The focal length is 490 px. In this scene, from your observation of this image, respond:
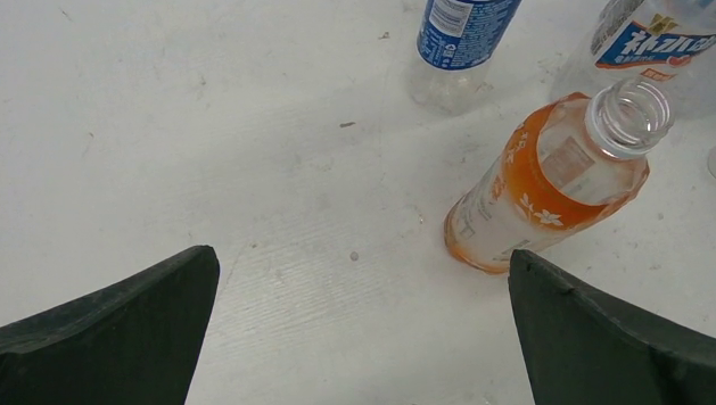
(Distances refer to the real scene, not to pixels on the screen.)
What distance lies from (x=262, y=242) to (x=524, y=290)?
27.4 centimetres

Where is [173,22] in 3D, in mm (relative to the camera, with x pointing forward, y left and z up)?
(427, 158, 155)

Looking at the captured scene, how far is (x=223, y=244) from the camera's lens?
37.7cm

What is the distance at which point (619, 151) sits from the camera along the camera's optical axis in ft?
0.617

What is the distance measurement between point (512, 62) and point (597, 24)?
3.65 inches

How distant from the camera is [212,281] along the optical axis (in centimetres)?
14.7

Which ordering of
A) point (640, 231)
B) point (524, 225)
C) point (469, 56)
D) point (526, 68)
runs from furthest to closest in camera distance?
1. point (526, 68)
2. point (640, 231)
3. point (469, 56)
4. point (524, 225)

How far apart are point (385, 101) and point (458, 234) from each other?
141mm

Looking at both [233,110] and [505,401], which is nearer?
[505,401]

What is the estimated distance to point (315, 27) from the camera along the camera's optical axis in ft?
1.420

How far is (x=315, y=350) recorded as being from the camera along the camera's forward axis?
0.359 meters

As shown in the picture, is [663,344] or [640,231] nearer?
[663,344]

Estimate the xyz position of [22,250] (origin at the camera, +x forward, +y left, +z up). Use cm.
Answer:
(36.8, 24.6, -3.5)

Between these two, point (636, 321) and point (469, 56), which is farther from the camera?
point (469, 56)

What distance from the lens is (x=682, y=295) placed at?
38.3cm

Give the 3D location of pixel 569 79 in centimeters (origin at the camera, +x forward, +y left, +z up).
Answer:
(38.8, -17.0, 9.9)

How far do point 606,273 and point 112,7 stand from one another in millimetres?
469

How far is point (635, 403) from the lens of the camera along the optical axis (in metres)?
0.074

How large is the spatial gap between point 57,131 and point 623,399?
0.431 m

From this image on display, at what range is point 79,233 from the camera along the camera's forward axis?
37.4 cm

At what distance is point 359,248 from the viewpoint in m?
0.381

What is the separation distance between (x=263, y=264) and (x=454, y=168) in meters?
0.170

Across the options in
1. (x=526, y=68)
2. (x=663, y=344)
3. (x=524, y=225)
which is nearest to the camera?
(x=663, y=344)
